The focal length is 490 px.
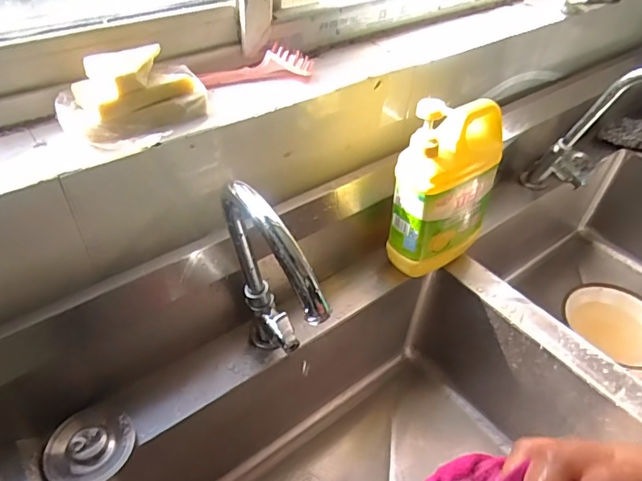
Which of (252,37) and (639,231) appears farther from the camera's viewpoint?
(639,231)

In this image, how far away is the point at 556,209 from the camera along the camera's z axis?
3.552 ft

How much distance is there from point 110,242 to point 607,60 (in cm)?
100.2

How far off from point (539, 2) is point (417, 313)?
1.927 feet

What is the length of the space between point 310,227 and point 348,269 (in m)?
0.128

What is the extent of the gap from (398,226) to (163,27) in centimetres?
36.1

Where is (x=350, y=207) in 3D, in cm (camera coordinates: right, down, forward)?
(3.9, -4.4, 64.6)

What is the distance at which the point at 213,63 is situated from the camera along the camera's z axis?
1.821 feet

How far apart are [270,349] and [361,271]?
18.4 centimetres

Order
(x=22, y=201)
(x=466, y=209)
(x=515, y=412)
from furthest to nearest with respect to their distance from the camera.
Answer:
(x=515, y=412) > (x=466, y=209) > (x=22, y=201)

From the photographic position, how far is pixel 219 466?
70.0 cm

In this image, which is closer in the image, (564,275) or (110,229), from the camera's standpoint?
(110,229)

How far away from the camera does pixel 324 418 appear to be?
0.755 m

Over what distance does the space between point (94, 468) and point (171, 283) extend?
8.00 inches

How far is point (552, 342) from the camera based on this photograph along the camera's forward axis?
2.038 ft

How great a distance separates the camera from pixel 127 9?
493 mm

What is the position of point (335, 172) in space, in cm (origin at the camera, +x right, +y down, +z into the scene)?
(2.0, -9.5, 67.7)

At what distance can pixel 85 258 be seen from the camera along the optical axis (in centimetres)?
48.6

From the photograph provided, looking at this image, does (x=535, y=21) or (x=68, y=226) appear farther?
(x=535, y=21)

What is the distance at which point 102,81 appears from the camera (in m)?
0.464

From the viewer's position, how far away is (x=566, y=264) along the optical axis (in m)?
1.091

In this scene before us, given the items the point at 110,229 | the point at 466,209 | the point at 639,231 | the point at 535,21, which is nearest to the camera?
the point at 110,229

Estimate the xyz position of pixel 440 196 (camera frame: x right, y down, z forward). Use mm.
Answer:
(145, -53, 590)
